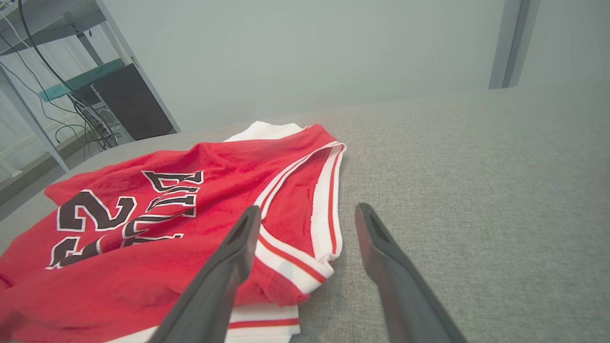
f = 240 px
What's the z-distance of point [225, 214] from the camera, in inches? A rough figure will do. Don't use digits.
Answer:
Eight inches.
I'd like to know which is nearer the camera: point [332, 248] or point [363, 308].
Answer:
Point [363, 308].
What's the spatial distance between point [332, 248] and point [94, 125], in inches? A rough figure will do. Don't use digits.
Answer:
Sixty-one inches.
